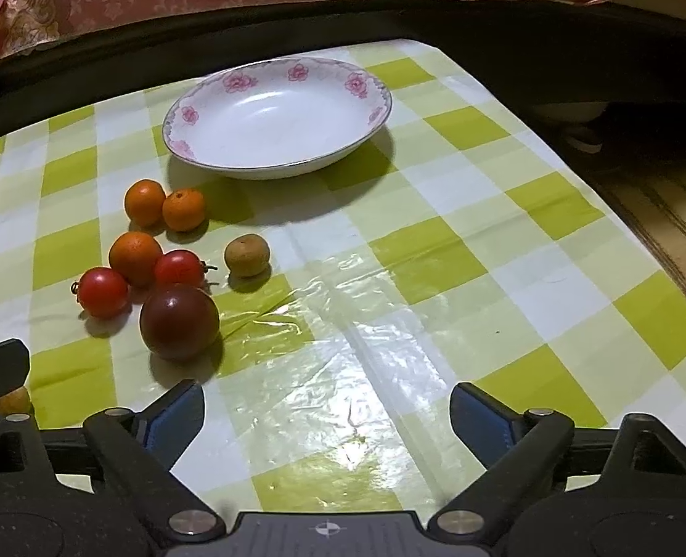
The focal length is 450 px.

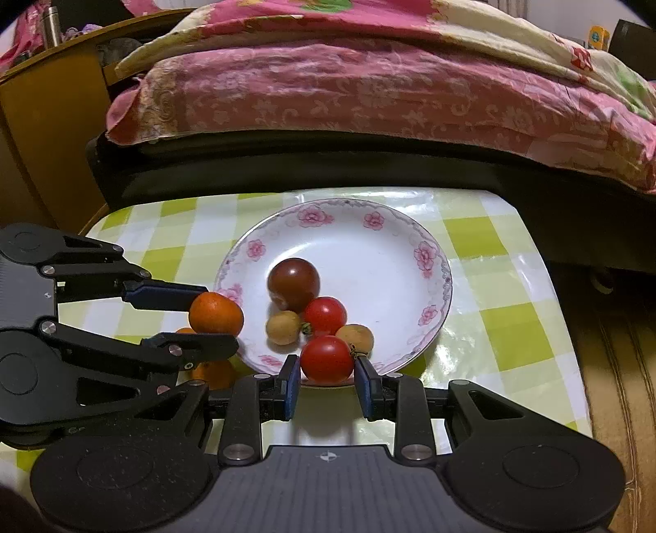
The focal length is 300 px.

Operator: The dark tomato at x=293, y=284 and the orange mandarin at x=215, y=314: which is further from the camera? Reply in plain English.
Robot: The dark tomato, I'd say.
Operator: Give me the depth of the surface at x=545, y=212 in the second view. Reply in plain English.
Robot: Somewhere near 12.7 in.
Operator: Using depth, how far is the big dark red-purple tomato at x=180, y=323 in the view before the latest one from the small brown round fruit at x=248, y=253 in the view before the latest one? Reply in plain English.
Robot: Straight line: 2.5 in.
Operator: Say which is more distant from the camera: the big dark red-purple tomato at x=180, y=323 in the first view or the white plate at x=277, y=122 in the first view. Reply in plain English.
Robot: The white plate is deeper.
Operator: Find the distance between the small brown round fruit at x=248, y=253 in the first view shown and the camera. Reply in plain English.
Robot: It's about 10.1 in away.
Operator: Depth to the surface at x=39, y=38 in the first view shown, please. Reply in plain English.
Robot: It's about 14.1 in away.
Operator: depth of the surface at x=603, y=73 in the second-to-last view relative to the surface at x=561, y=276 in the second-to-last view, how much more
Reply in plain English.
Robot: 13.0 in more distance.
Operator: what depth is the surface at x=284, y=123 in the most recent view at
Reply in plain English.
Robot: Roughly 11.7 in.
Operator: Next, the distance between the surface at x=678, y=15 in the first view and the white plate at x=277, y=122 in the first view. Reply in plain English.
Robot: Straight line: 29.1 in.
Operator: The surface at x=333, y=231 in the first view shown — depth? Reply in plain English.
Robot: 11.5 in.
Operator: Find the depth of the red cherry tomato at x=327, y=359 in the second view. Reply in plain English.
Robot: 5.7 in, roughly.
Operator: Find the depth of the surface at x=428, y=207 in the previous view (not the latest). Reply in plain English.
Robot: The surface at x=428, y=207 in the previous view (not the latest) sits about 12.0 in away.
